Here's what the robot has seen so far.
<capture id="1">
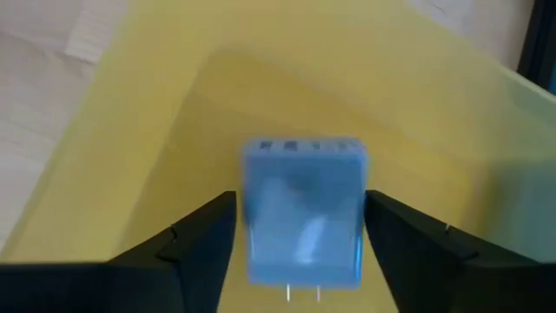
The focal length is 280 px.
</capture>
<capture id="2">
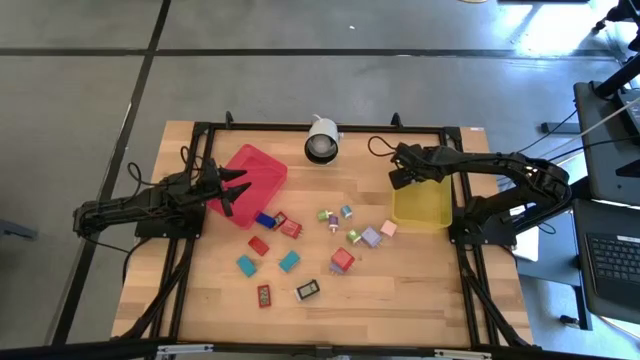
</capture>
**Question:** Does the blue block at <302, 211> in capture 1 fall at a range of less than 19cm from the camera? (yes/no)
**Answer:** yes

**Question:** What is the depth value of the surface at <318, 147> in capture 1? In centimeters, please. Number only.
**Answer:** 9.5

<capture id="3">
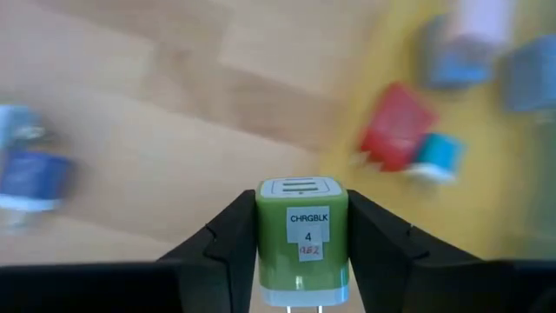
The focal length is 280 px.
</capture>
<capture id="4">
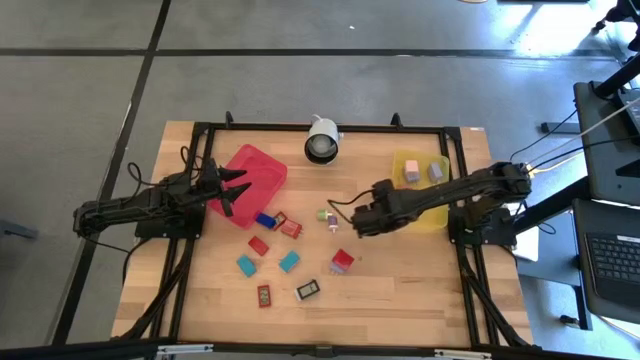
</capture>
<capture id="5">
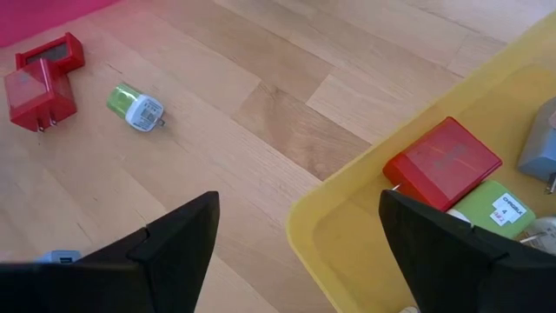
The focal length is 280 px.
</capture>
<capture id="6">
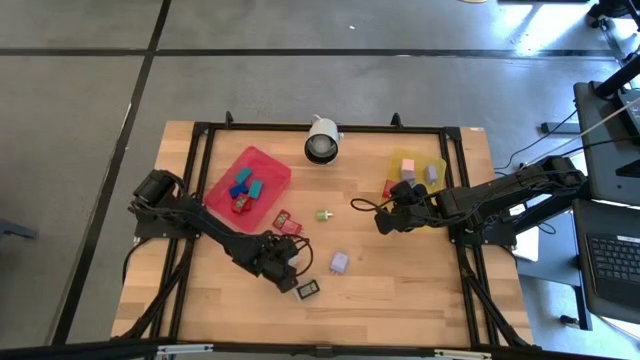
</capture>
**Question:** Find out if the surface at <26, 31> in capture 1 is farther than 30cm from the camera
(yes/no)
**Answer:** no

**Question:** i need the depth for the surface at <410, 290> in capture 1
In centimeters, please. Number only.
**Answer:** 7.6

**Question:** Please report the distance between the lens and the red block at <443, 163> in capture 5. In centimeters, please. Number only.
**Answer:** 18.2

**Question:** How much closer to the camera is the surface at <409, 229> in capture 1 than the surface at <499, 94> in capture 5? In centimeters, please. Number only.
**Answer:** 14.8

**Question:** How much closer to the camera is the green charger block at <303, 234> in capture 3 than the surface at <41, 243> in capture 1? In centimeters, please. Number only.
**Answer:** 3.1

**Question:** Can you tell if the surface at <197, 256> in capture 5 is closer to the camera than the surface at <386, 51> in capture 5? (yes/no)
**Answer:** yes

